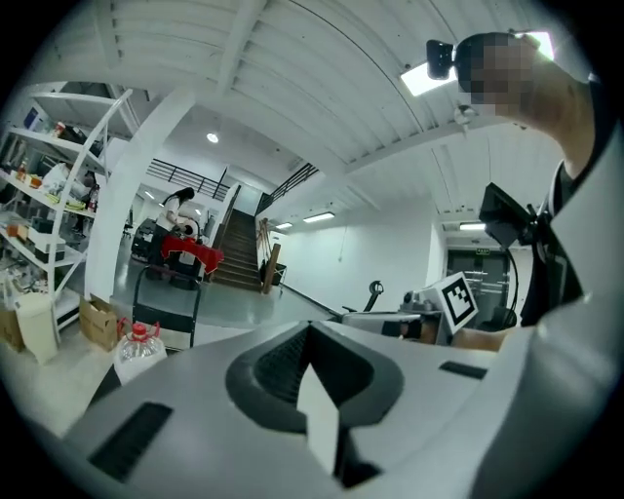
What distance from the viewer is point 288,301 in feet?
10.659

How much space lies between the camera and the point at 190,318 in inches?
34.40

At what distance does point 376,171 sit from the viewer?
2.038 metres

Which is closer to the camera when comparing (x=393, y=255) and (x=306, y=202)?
(x=393, y=255)

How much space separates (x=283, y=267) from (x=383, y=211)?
112.60 inches

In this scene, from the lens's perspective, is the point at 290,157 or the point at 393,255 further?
the point at 290,157

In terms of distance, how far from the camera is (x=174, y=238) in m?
1.653

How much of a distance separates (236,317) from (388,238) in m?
2.796

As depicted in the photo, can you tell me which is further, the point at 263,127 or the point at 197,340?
the point at 263,127

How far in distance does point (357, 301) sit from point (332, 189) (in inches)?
86.02

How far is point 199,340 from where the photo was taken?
118.6 centimetres

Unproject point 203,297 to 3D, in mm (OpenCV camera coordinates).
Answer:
(-1629, 753, 1906)

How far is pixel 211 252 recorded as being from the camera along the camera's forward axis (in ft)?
6.559

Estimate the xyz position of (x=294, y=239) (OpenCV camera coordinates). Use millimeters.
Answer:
(-566, -358, 5533)

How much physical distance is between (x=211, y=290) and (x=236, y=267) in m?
1.293

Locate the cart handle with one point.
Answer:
(164, 318)

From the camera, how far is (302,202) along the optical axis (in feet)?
11.433

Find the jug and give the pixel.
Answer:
(139,350)

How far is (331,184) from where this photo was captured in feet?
7.933
